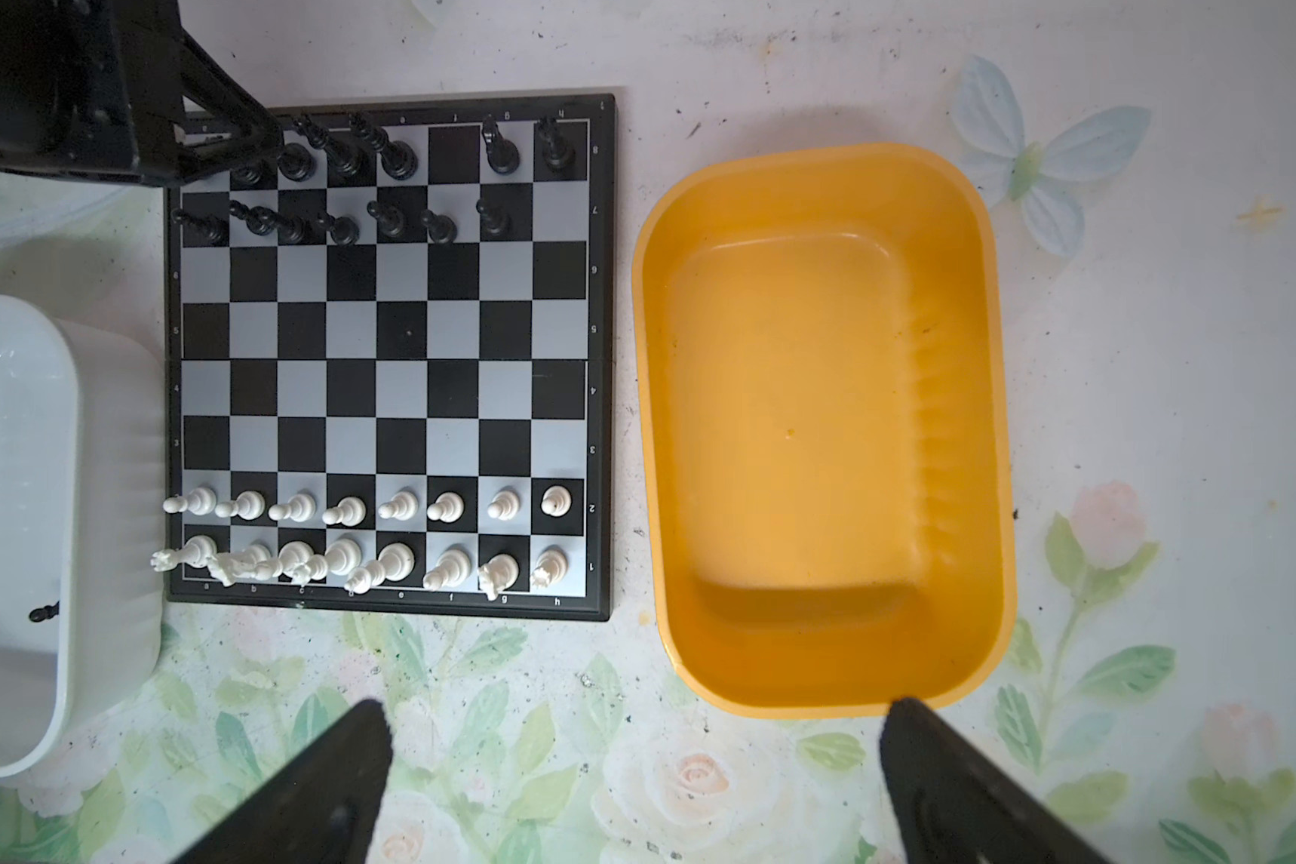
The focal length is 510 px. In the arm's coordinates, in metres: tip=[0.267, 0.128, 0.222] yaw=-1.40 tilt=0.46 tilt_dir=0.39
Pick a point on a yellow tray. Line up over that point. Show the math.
Yellow tray: at (788, 428)
Going straight down, the gripper lands at: (664, 542)
Error right in the picture ≈ 0.070 m
Error up in the picture ≈ 0.050 m
Picture right, in the arm's axes = (cos(yaw), sin(yaw)) = (cos(-1.40), sin(-1.40)) = (0.170, -0.985)
Picture up, in the arm's axes = (-sin(yaw), cos(yaw)) = (0.985, 0.170)
Move = error right × picture right + error up × picture up = 0.070 × (0.170, -0.985) + 0.050 × (0.985, 0.170) = (0.061, -0.060) m
Target = tip + move = (0.267, 0.128) + (0.061, -0.060) = (0.328, 0.068) m
Distance to move = √(0.061² + (-0.060)²) = 0.086 m
Lined up already (within 0.02 m)? 0.086 ≥ 0.02, so no
